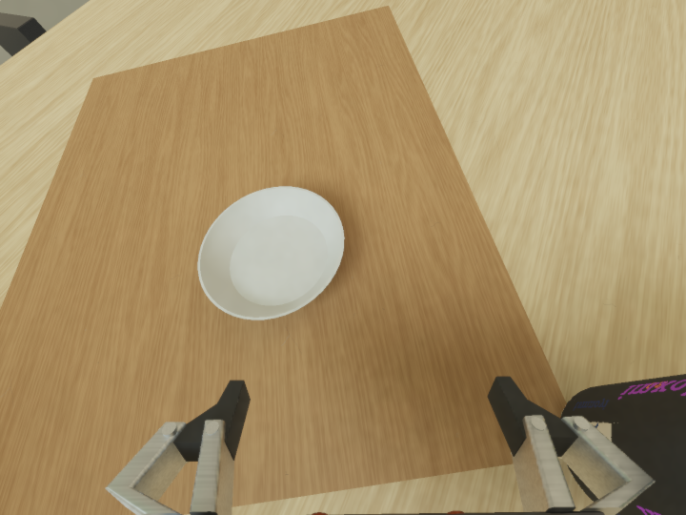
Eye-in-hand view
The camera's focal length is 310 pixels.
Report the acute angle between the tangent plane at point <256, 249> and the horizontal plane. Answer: Roughly 0°.
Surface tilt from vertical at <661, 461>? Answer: Roughly 0°.
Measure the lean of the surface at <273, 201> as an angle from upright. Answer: Roughly 38°.
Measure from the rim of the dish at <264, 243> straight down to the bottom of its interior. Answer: Roughly 1.9 cm.
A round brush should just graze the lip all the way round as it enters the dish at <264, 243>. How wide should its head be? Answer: Roughly 11.1 cm.
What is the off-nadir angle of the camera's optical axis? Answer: Roughly 28°.
